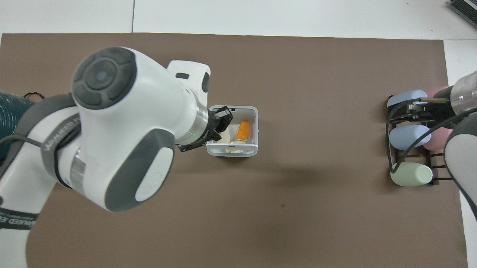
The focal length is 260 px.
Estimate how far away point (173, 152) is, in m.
0.32
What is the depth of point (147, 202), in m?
0.85
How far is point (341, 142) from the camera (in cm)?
88.5
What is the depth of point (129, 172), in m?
0.27
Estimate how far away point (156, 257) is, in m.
0.82
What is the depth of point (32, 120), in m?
0.30
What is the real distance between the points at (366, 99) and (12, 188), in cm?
94.9
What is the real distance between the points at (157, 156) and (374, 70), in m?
0.89
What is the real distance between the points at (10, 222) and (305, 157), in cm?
76.1
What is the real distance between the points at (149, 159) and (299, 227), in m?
0.70
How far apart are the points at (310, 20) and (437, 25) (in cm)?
47.3
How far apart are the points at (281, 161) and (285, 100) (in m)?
0.22
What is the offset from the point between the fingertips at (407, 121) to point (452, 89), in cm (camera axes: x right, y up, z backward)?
-2.6, 4.6, 15.2
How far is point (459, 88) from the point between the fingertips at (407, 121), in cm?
18.8
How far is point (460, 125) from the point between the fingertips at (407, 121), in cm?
29.2
